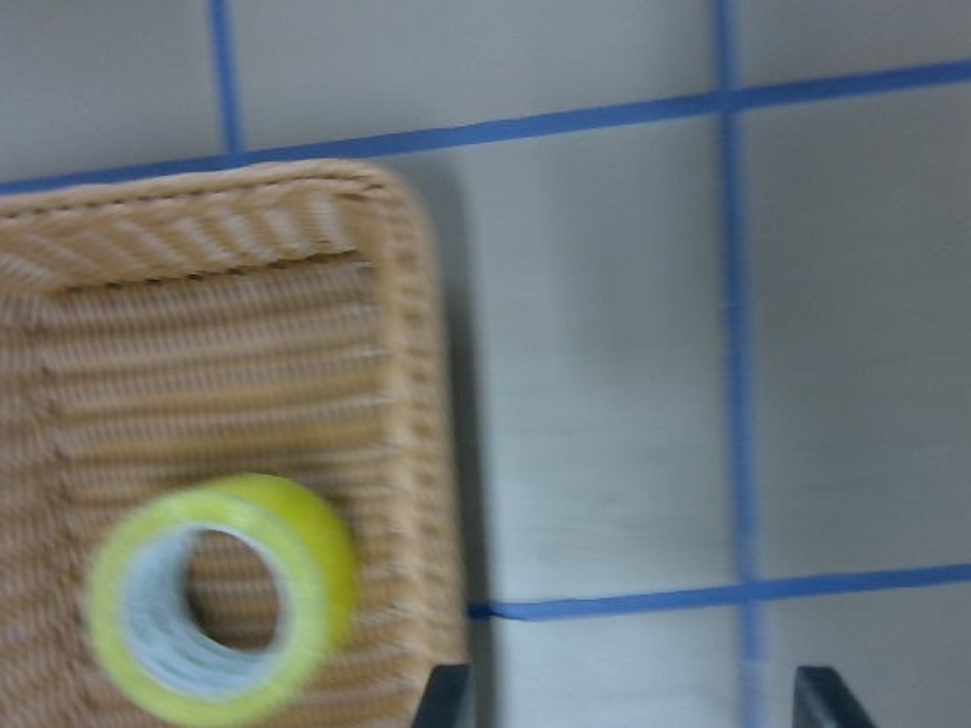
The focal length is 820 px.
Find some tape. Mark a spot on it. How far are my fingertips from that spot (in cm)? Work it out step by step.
Where the fingertips would meet: pixel (630, 707), depth: about 16.0 cm
Tape: pixel (204, 684), depth: about 37.7 cm
Forward = object depth - fingertip depth = 37.7 - 16.0 = 21.7 cm
Right of the fingertips: about -18.0 cm
Down from the fingertips: about 6.8 cm
Distance = sqrt(forward^2 + right^2 + down^2) = sqrt(21.7^2 + (-18.0)^2 + 6.8^2) = 29.0 cm
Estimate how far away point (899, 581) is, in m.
0.407
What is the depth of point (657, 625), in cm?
41.5
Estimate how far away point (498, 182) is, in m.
0.394
